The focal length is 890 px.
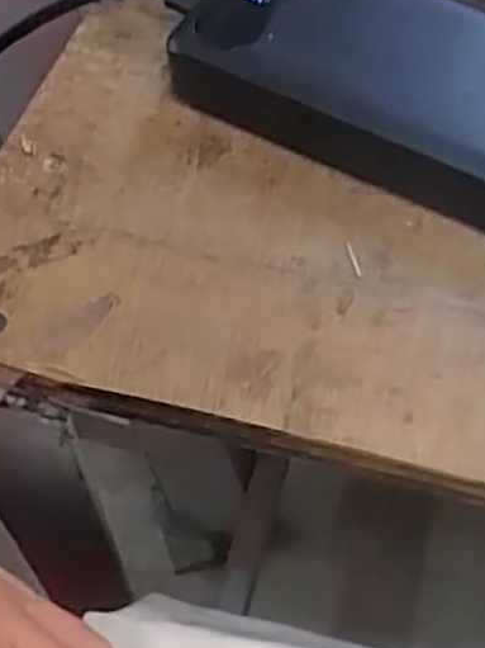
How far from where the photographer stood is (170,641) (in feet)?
0.806

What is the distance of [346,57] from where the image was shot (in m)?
0.278

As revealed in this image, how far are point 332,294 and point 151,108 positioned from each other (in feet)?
0.326

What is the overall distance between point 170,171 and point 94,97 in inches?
1.78

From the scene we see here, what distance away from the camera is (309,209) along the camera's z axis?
0.284 metres

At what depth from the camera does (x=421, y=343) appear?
25.7cm

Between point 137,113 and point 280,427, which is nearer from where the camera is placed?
point 280,427

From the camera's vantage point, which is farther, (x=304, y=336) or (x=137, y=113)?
(x=137, y=113)

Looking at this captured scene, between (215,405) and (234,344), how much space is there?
21mm

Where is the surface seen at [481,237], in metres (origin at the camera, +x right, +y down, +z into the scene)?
(0.076, -0.027, 0.277)

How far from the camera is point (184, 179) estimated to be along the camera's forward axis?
29.1cm

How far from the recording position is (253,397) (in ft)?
0.814

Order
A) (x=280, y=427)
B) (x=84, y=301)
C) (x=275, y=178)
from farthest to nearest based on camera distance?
(x=275, y=178) → (x=84, y=301) → (x=280, y=427)

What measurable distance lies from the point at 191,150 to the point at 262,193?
3.0 centimetres

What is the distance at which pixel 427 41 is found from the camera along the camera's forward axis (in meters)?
0.282

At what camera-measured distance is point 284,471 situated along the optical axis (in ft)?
2.897

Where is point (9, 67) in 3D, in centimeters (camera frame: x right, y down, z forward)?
(-14.7, -16.2, 57.2)

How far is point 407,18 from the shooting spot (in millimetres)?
288

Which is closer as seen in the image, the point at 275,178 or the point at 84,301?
the point at 84,301

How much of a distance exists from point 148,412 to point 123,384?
1.1cm

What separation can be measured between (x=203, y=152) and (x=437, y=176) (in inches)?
3.10

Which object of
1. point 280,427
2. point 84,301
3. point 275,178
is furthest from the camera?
point 275,178

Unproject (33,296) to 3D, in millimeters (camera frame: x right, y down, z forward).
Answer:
(-62, -8, 268)
